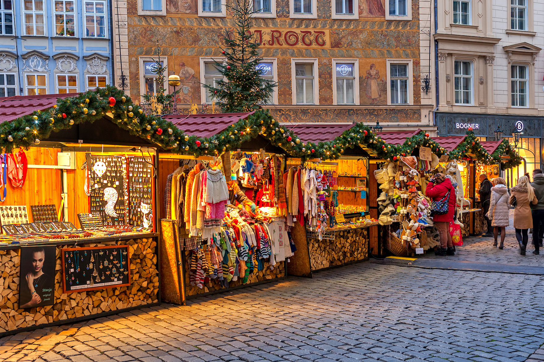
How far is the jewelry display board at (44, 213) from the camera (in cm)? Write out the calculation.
Endpoints: (31, 214), (57, 213)
Real span ≈ 33.7 cm
Span in the image = √((57 − 31)² + (214 − 213)²) = 26 px
Focal length ≈ 610 px
Distance = focal length × real span ÷ span in the image = 610 × 33.7 ÷ 26 = 790.7 cm
